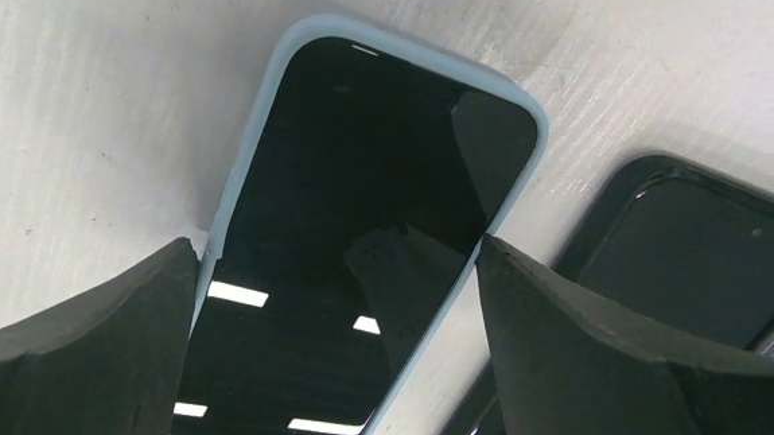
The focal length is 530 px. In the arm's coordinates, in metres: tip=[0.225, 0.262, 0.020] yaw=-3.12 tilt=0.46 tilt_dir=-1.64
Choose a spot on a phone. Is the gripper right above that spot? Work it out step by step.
Phone: pixel (350, 225)
Where the gripper would land: (339, 247)
Offset right in the image ≈ 0.003 m
Offset up in the image ≈ 0.007 m
Image right, in the arm's axes = (cos(yaw), sin(yaw)) = (cos(-3.12), sin(-3.12)) = (-1.000, -0.022)
Image up, in the arm's axes = (-sin(yaw), cos(yaw)) = (0.022, -1.000)
Move = offset right × image right + offset up × image up = 0.003 × (-1.000, -0.022) + 0.007 × (0.022, -1.000) = (-0.003, -0.007) m
Target = tip + move = (0.225, 0.262) + (-0.003, -0.007) = (0.222, 0.255) m
Distance to move = √((-0.003)² + (-0.007)²) = 0.008 m
Lined up (within 0.02 m)? 0.008 < 0.02, so yes
